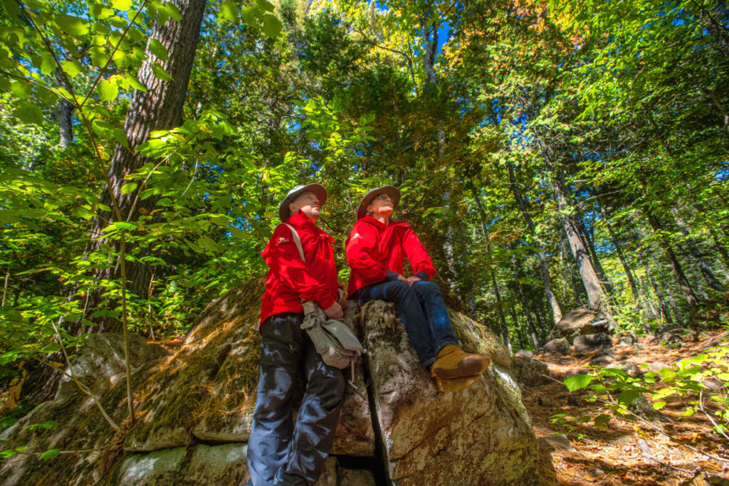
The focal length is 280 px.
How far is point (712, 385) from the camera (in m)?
4.391
